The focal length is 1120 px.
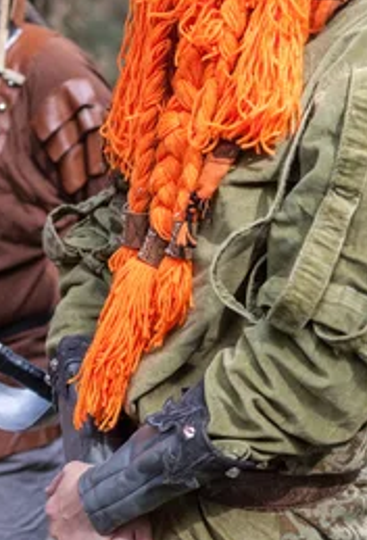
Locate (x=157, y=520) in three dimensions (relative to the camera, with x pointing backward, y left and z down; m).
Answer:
(-1.74, 0.04, 0.39)

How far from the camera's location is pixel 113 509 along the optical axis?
64.2 inches

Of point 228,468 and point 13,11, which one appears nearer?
point 228,468

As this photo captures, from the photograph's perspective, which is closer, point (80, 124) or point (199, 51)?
point (199, 51)

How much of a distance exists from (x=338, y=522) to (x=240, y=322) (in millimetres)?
343

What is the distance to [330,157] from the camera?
1.50m

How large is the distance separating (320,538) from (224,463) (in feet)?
0.84

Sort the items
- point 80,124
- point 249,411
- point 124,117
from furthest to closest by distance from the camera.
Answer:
1. point 80,124
2. point 124,117
3. point 249,411

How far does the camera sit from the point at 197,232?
1662 millimetres

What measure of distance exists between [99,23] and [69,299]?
239 inches

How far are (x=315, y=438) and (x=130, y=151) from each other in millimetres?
599

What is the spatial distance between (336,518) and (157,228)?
0.51 m

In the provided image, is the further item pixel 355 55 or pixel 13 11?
pixel 13 11

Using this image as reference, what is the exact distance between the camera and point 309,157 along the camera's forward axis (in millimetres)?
1541

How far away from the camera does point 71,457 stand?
6.13 feet

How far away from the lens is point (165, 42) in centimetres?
176

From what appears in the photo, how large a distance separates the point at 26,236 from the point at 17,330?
238 millimetres

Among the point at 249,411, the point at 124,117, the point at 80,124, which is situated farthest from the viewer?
the point at 80,124

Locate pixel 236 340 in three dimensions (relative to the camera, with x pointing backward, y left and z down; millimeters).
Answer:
(-1662, -78, 104)

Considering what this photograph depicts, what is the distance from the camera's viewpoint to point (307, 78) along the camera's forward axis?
1629 mm

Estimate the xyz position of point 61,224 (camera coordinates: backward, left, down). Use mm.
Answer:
(-2419, 266, -100)

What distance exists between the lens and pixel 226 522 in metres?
1.68

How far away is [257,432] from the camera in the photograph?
4.97 feet
